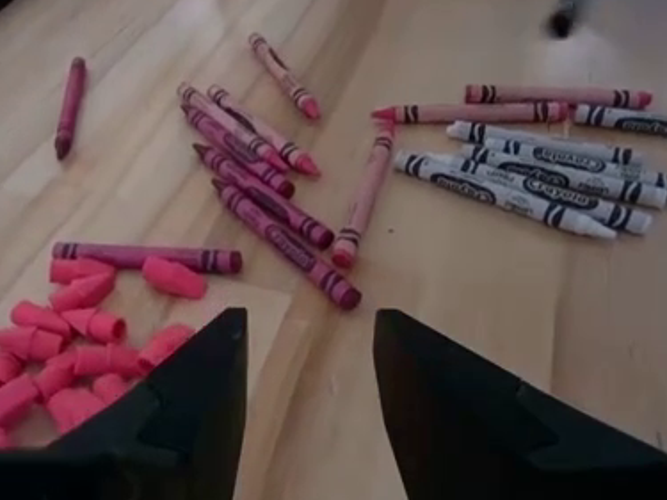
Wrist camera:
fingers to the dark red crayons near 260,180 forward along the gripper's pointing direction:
15.8 centimetres.
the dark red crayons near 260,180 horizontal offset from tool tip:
1.2 centimetres to the left.
